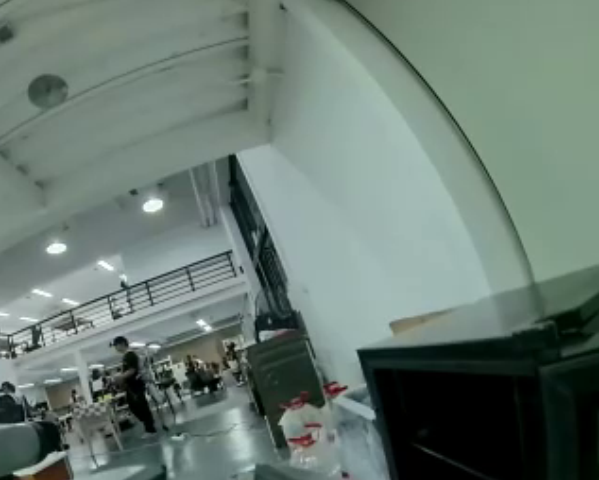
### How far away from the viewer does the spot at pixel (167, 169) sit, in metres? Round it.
2.13

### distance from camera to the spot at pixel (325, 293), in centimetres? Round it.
234

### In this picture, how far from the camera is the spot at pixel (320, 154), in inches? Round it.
71

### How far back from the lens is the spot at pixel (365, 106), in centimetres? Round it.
128

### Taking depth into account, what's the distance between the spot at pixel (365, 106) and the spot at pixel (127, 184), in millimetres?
1795

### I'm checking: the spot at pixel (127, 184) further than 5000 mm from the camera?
no

